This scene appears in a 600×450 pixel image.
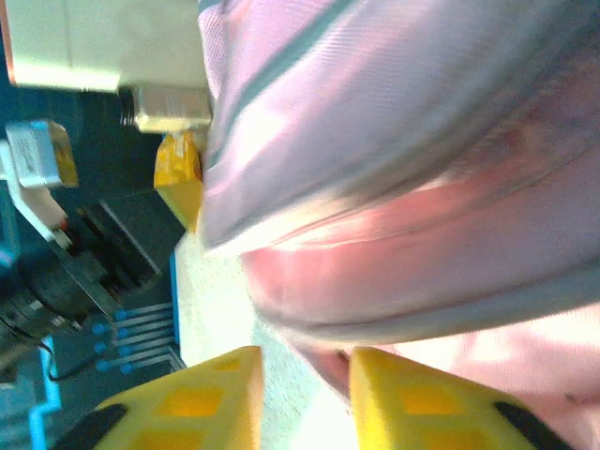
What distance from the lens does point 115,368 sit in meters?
0.694

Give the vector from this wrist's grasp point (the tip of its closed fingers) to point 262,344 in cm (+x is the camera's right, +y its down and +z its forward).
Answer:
(-4.5, 9.6, 32.0)

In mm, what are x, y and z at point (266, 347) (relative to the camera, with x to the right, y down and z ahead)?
(-38, 131, 405)

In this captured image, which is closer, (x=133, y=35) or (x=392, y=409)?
(x=392, y=409)

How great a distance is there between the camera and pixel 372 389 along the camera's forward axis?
0.223 feet

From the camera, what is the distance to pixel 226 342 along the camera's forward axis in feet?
1.647

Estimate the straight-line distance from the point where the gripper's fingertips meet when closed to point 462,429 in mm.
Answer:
43

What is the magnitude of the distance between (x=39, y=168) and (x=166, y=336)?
59.2 cm

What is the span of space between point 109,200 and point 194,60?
0.283m

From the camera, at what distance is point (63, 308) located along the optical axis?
0.246m

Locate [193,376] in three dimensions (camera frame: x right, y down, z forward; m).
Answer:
(-0.022, 0.030, 0.074)

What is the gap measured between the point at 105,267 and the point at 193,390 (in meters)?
0.195

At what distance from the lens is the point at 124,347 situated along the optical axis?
2.292 ft

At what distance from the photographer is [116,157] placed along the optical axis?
0.644m

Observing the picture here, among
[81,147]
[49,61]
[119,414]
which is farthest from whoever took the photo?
[81,147]

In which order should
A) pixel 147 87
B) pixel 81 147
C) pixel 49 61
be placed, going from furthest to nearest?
pixel 81 147 → pixel 147 87 → pixel 49 61

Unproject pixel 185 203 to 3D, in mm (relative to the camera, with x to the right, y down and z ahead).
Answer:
(-80, -17, 252)

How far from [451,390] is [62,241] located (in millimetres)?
239

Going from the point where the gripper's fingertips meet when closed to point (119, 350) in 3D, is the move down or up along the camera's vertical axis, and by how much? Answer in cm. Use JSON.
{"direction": "down", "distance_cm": 19.7}

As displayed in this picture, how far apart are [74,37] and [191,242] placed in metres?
0.305

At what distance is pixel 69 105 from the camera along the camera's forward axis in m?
0.592

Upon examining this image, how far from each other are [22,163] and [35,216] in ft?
0.108

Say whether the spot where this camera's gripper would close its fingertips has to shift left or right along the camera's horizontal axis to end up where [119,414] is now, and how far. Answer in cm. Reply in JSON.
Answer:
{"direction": "left", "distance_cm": 3.2}

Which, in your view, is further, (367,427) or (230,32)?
(230,32)

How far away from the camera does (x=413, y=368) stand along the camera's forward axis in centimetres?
7.6

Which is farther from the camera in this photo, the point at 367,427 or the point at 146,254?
the point at 146,254

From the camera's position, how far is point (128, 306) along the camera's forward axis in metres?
0.695
